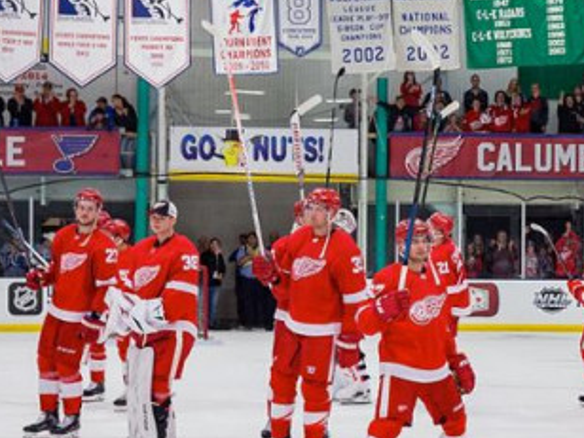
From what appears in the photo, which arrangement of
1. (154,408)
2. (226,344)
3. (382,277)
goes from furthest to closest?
(226,344) > (154,408) > (382,277)

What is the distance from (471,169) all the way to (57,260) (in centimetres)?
1443

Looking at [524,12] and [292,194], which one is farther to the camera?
[292,194]

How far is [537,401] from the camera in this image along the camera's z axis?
13.6 metres

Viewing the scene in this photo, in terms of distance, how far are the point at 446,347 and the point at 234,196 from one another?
19.4 m

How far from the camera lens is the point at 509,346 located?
20275 millimetres

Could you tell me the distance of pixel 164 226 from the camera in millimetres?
10107

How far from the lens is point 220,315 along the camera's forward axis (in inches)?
1035

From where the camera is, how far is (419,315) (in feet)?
26.2

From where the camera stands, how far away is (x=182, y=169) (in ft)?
77.0

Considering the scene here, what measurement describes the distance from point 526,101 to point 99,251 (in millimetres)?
16699

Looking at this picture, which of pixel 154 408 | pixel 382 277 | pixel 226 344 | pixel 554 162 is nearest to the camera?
pixel 382 277

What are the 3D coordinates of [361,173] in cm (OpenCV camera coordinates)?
(111, -73, 2367)

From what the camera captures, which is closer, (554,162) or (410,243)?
(410,243)

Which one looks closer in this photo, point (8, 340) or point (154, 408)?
point (154, 408)

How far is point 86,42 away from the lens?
67.2ft

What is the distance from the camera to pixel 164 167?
76.7 ft

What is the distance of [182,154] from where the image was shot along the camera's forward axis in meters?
23.5

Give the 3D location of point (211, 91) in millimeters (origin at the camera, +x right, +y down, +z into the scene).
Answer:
(-1389, -2212, 25913)

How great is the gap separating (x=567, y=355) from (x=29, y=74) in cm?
1299

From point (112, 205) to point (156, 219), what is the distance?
16921 millimetres

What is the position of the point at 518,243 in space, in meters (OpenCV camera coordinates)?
(3.94, 0.44, 25.48)

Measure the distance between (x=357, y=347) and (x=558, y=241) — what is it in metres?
12.2
